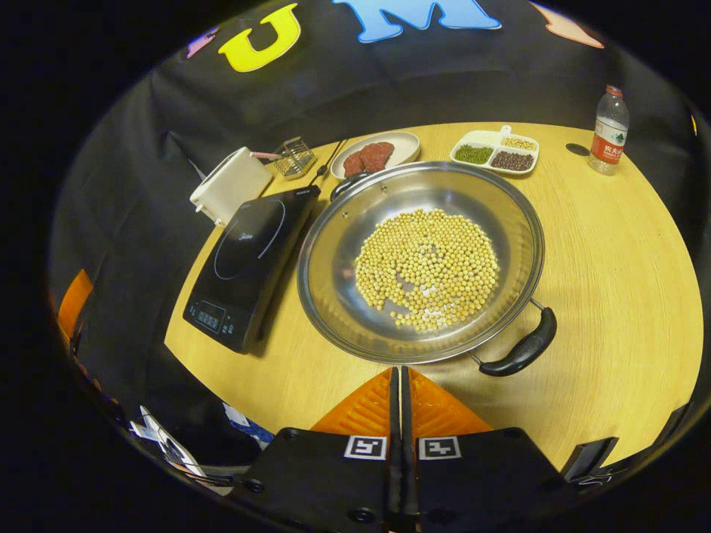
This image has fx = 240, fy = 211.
**Question:** From where this photo was taken, how far away is the white toaster at pixel (230, 186)?
**Answer:** 22.2 inches from the camera.

**Question:** What's the camera's distance to pixel (312, 212)?
**Answer:** Roughly 18.8 inches from the viewpoint.

**Question:** Give me the depth of pixel (337, 294).
**Answer:** It's about 11.6 inches away.

**Question:** Of the two, pixel (536, 159) and pixel (557, 207), which is closest to the camera?
**Answer:** It's pixel (557, 207).

**Question:** Please estimate how far the white toaster at pixel (230, 186) lies from pixel (337, 294).
**Answer:** Approximately 20.3 inches.

**Question:** What's the spatial distance between pixel (485, 310) and pixel (461, 273)?
**Answer:** Looks like 2.3 inches.

**Question:** Between pixel (358, 380) and pixel (312, 212), how far is it?
**Answer:** Around 14.5 inches.

